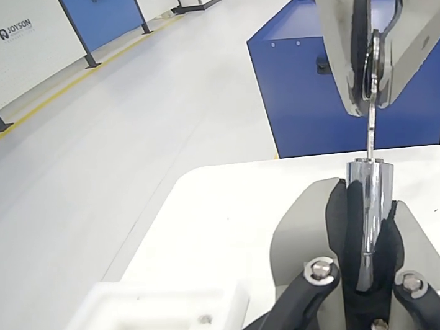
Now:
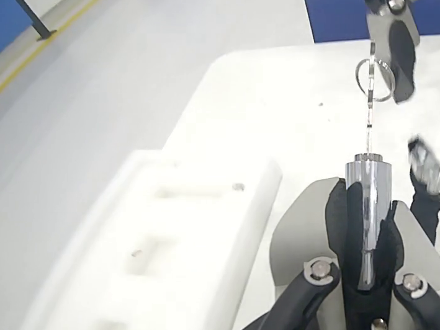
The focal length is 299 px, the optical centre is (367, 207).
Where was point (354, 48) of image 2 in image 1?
[319, 162]
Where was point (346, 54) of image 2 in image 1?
[311, 168]
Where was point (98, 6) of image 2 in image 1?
[59, 101]
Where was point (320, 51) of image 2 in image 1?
[285, 167]
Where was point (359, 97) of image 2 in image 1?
hidden
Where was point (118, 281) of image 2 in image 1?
out of view
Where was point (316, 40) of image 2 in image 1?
[281, 154]
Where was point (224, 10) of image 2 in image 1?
[189, 108]
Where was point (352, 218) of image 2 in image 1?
moved
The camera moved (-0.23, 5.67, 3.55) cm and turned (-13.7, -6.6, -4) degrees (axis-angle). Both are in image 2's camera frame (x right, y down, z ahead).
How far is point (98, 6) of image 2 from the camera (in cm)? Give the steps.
Match in image 1: (59, 101)
Lens distortion: too large to triangulate
Depth ≈ 244.3 cm
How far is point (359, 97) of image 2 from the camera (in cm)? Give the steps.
Match in image 1: hidden, so can't triangulate
Depth ≈ 47.6 cm
